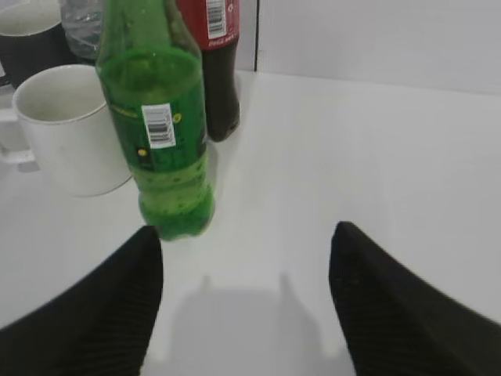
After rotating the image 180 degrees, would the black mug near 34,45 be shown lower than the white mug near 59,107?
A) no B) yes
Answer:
B
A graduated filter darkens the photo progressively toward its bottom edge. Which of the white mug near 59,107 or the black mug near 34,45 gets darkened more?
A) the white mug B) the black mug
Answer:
A
